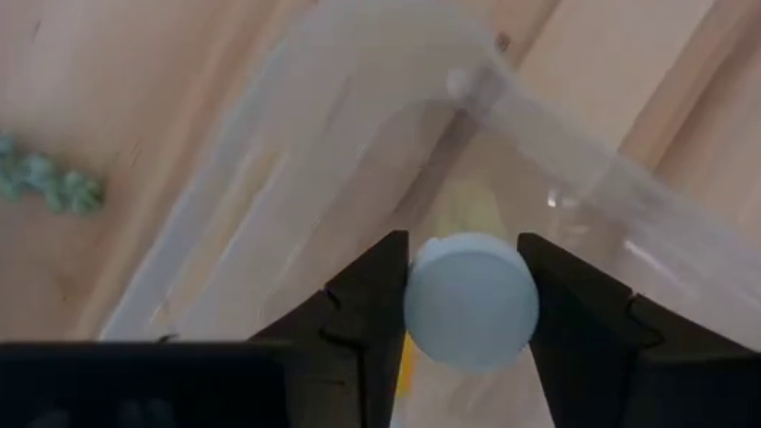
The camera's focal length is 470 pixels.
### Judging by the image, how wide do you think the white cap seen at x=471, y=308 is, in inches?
1.0 in or so.

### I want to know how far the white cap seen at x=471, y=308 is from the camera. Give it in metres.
The depth is 0.084 m.

